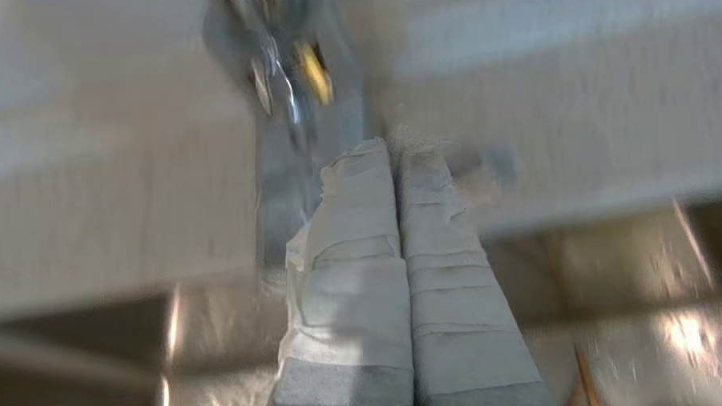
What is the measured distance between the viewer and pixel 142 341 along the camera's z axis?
0.34 meters

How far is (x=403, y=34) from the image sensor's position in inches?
10.17

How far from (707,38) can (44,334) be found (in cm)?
40.1

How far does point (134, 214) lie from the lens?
0.931ft

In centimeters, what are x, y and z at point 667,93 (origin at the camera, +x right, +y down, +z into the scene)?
(14.4, -5.2, 24.6)

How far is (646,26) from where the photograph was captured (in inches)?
10.20

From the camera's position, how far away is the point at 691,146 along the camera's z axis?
234 mm

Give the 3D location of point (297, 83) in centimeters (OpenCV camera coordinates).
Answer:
(-2.3, -4.4, 18.7)

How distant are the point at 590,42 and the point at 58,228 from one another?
0.31 m

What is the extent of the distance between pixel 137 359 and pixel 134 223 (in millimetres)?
157

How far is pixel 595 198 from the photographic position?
236mm

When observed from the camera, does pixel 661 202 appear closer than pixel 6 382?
Yes

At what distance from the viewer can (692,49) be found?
0.25 meters

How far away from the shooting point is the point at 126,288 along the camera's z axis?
0.27 m

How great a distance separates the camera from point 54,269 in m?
0.28

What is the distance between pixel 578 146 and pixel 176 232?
0.682 ft

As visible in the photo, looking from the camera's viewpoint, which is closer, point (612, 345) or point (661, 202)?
point (661, 202)

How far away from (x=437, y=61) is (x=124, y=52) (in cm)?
16.4

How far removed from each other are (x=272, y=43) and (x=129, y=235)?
159 mm

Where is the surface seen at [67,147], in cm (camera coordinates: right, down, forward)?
(-17.8, -3.3, 30.2)
